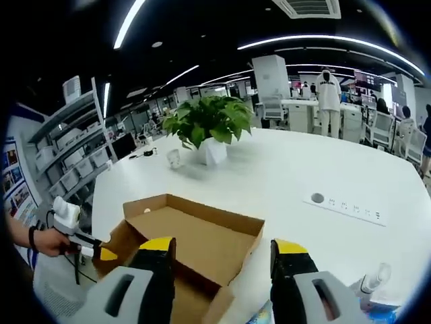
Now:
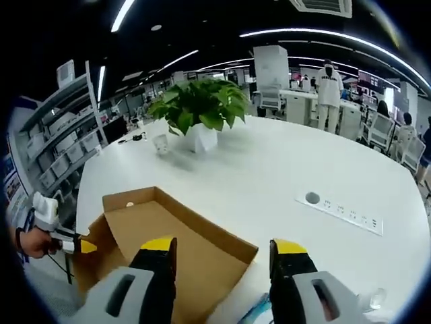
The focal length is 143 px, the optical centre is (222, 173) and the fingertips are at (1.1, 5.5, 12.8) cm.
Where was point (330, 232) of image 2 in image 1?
[335, 226]
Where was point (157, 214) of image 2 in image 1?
[175, 216]
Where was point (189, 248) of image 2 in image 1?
[207, 241]
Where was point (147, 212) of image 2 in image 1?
[165, 215]
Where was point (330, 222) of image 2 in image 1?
[335, 218]
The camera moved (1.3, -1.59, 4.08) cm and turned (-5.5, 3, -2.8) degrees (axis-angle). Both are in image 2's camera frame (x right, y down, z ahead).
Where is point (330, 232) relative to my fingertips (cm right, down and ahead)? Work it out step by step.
In image 1: (335, 226)
Lens distortion: significant, but it mostly cancels in the depth
Without the rotation = (335, 226) rotated by (5.5, -3, 2.8) degrees = (318, 214)
Parallax in y = 214 - 232 = -18 px
Pixels from centre = 214 - 173 = 41 px
Depth = (focal length * move down - pixels from centre * move ahead) / parallax = (143 * (-1.59) - 41 * 4.08) / (-18) = (-227.37 - 167.28) / (-18) = -394.65 / (-18) = 21.9 cm
Right of the camera ≈ 22.7 cm
Down from the camera ≈ 12.3 cm
From the fingertips = (right, down, depth) - fingertips = (22.7, 12.3, 21.9) - (1.1, 5.5, 12.8) = (21.6, 6.8, 9.1) cm
Between the fingers? no
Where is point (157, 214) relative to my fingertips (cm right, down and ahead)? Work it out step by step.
In image 1: (175, 216)
Lens distortion: too large to triangulate
Estimated depth ≈ 28.9 cm
Right of the camera ≈ -14.6 cm
Down from the camera ≈ 9.1 cm
From the fingertips = (right, down, depth) - fingertips = (-14.6, 9.1, 28.9) - (1.1, 5.5, 12.8) = (-15.7, 3.6, 16.1) cm
Between the fingers? no
